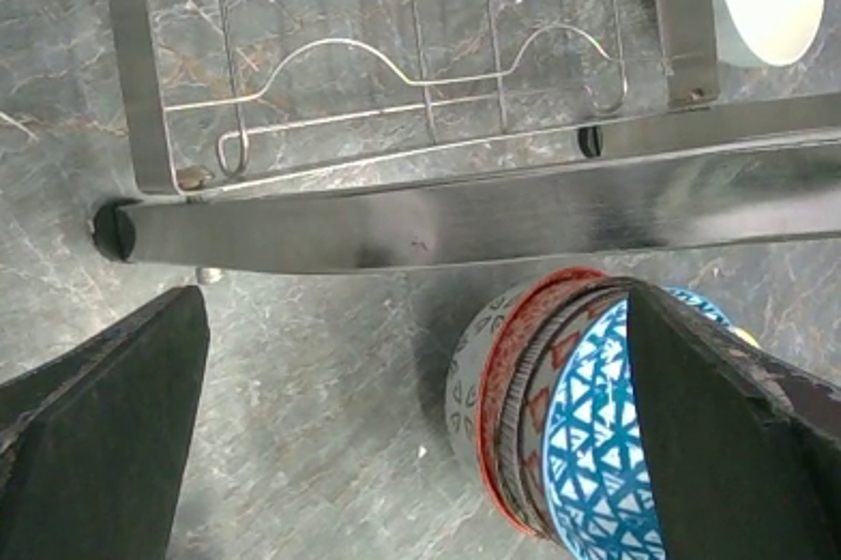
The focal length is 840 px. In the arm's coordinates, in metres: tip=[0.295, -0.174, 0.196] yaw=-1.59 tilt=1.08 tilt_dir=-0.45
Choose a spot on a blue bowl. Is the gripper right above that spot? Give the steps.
Blue bowl: pixel (595, 479)
Where the gripper would land: (90, 267)
Gap right in the image: about 0.153 m
Gap up in the image: about -0.079 m
Image right, in the arm's axes = (cos(yaw), sin(yaw)) = (cos(-1.59), sin(-1.59)) = (-0.019, -1.000)
Image up, in the arm's axes = (-sin(yaw), cos(yaw)) = (1.000, -0.019)
Move = gap right * image right + gap up * image up = 0.153 * (-0.019, -1.000) + (-0.079) * (1.000, -0.019) = (-0.082, -0.151) m
Target = tip + move = (0.295, -0.174) + (-0.082, -0.151) = (0.213, -0.325) m
Distance to move = sqrt((-0.082)^2 + (-0.151)^2) = 0.172 m
Lined up (within 0.02 m)? 0.172 >= 0.02, so no
